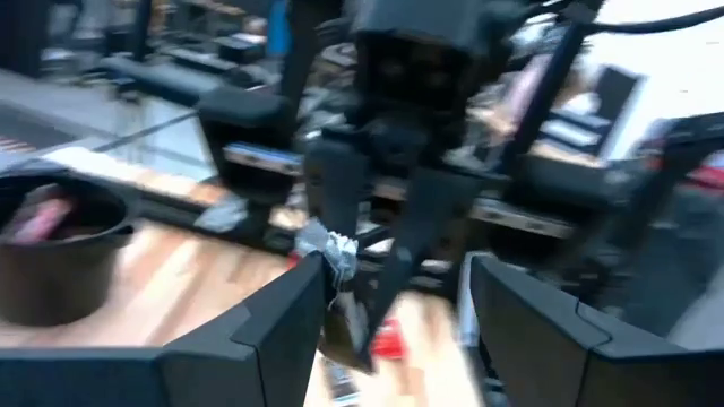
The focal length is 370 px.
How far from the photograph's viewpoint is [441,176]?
0.483ft

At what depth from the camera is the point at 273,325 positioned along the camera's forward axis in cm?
6.5

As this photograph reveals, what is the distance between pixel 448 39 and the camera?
0.127 meters

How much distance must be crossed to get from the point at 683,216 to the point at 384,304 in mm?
1362

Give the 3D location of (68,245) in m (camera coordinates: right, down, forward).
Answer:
(-0.272, 0.036, 0.333)

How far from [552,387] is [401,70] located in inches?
4.77

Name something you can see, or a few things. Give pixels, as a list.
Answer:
- bar (336, 296)

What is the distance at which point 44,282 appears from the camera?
34.3 cm

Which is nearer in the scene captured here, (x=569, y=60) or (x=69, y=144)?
(x=569, y=60)

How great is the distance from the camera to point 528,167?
16.1 centimetres

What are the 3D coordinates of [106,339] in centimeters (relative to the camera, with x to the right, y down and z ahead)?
(-27.3, 14.0, 38.3)

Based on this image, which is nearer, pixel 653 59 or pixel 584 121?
pixel 584 121

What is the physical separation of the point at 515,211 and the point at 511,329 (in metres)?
0.095

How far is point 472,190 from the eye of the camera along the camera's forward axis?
0.480 ft

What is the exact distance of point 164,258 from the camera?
1.715 ft

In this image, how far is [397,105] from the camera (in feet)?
0.549

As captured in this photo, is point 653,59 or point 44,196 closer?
point 44,196

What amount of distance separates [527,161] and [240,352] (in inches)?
5.78
